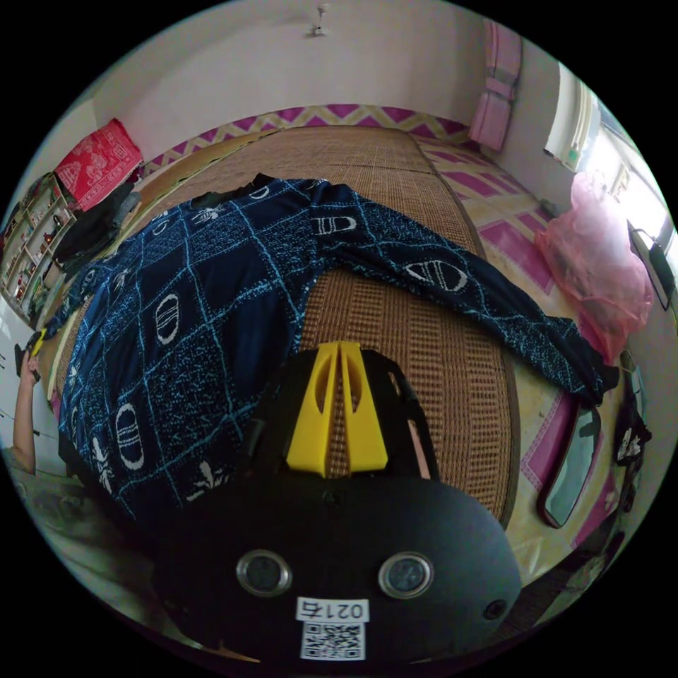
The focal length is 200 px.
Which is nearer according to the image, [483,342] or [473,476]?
[473,476]

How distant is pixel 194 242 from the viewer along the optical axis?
0.326m

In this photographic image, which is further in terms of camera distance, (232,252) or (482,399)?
(232,252)

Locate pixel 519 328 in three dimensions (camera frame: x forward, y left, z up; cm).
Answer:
(22.5, -26.4, 2.5)

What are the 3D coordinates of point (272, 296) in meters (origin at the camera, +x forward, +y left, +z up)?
(0.257, 0.095, 0.065)

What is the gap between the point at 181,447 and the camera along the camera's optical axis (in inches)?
7.13

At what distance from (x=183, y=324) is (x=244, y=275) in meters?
0.122

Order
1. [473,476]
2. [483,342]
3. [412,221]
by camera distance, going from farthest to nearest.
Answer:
1. [412,221]
2. [483,342]
3. [473,476]

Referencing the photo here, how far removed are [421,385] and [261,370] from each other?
0.185 meters

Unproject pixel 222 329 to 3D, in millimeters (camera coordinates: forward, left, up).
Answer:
(243, 162, 21)

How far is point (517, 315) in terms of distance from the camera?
232mm

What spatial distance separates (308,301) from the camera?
25.9cm

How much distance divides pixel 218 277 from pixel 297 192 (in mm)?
276

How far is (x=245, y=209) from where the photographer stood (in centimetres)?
36.0

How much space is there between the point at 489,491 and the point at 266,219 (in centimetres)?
55.6

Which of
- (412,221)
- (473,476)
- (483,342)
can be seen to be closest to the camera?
(473,476)

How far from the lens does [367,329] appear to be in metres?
0.240

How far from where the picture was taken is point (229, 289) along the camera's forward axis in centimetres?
26.5

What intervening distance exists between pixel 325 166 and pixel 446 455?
739 mm

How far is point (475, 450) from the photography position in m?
0.178

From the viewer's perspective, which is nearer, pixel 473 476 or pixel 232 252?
pixel 473 476

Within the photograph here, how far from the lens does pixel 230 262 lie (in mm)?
288

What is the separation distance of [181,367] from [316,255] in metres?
0.258
